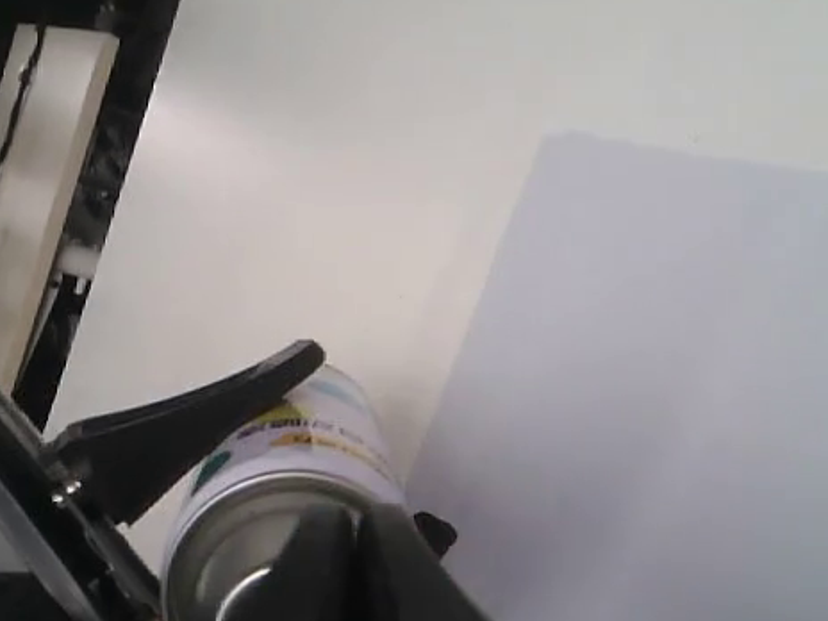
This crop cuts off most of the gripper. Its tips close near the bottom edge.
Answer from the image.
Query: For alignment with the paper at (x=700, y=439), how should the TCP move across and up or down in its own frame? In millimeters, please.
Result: 101 mm to the right, then 34 mm down.
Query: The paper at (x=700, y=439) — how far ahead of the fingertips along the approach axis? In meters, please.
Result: 0.124 m.
